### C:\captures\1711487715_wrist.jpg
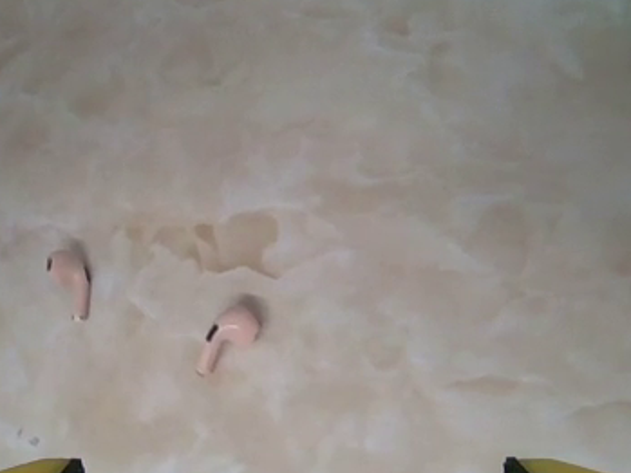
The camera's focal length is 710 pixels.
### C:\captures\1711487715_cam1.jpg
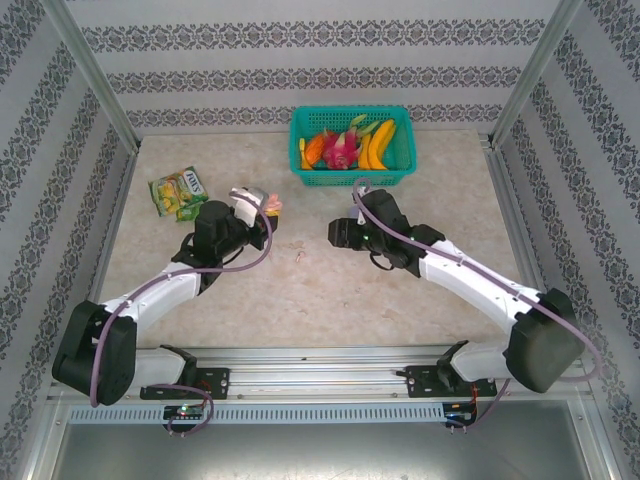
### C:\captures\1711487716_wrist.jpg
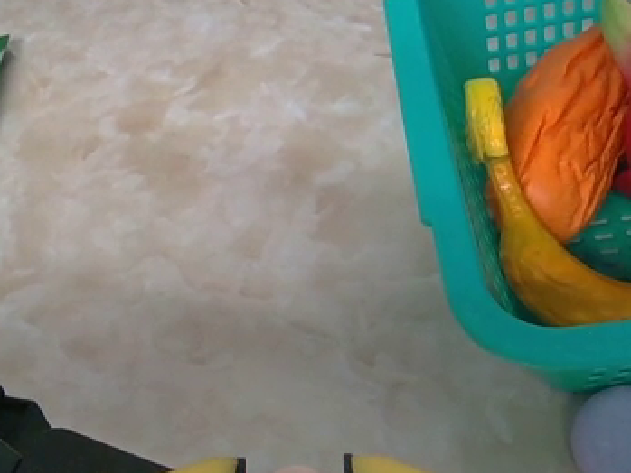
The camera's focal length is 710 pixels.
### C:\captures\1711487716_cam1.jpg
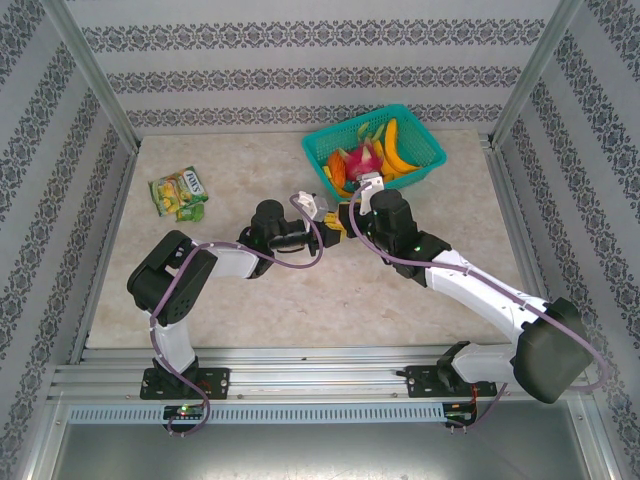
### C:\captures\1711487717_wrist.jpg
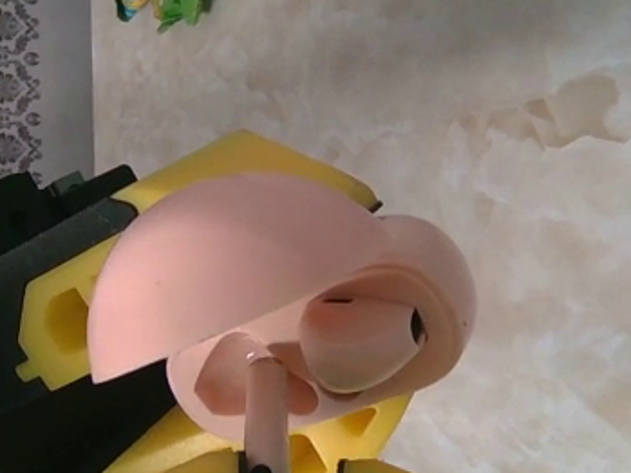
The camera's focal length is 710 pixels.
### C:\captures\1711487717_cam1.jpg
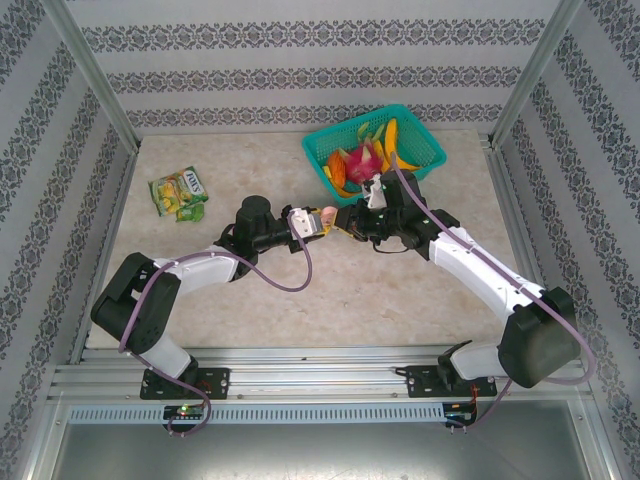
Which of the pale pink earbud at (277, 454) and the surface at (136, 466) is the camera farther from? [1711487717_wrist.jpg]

the surface at (136, 466)

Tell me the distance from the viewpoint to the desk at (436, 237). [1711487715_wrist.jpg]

26.3 cm

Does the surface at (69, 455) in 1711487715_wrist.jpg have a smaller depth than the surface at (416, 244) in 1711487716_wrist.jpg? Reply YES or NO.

YES

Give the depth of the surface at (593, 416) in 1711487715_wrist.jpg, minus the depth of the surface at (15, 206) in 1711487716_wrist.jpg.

-23.3 cm

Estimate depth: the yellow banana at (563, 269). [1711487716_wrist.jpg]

29.9 cm

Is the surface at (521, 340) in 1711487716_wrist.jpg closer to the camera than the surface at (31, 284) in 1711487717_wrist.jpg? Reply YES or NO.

NO

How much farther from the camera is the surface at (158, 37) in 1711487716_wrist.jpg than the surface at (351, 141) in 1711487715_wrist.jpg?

25.9 cm

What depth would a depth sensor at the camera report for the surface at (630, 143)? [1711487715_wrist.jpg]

24.5 cm

